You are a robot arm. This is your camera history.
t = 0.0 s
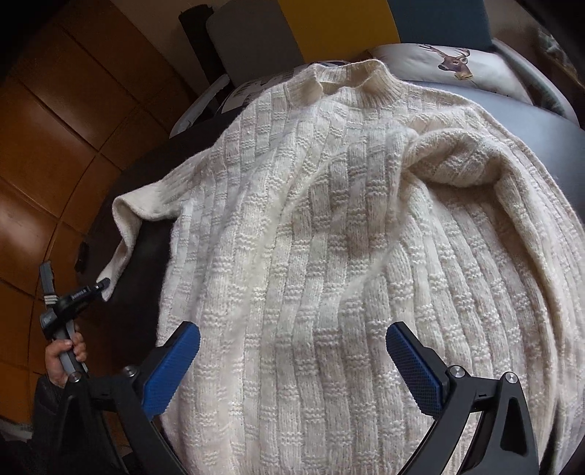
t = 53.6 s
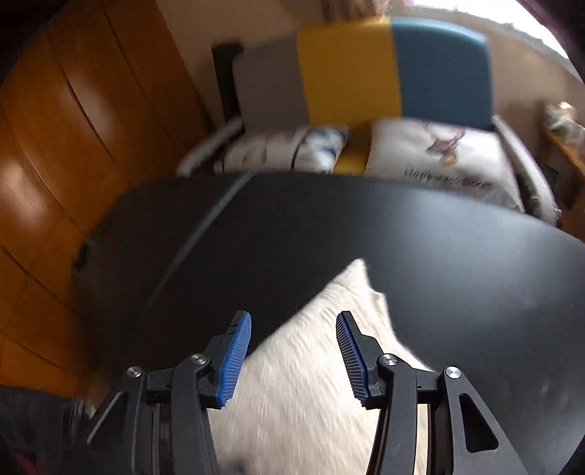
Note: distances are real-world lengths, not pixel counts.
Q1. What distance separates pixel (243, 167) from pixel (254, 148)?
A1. 0.087 m

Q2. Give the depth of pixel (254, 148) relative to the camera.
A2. 0.751 m

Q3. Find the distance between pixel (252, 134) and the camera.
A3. 0.856 m

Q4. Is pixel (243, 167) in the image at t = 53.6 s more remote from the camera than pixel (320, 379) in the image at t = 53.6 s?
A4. yes

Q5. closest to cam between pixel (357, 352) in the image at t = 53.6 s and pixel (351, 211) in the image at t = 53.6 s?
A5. pixel (357, 352) in the image at t = 53.6 s

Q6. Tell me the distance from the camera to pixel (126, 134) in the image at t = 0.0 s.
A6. 0.831 m

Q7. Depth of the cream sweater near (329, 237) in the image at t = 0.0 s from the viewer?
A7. 0.175 m

